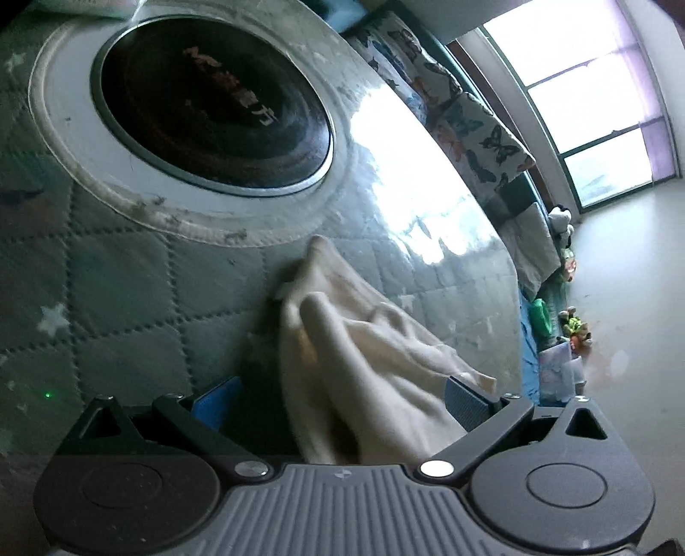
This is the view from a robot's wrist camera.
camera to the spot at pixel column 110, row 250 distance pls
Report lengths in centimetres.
Approximately 12.6 cm
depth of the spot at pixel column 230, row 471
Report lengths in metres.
Approximately 0.060 m
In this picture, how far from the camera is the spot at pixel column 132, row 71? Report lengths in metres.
Approximately 0.148 m
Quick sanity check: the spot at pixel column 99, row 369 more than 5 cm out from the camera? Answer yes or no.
Yes
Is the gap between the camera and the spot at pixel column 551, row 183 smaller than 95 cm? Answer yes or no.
No
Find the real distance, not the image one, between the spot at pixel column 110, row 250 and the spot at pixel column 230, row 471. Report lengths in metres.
Approximately 0.128 m
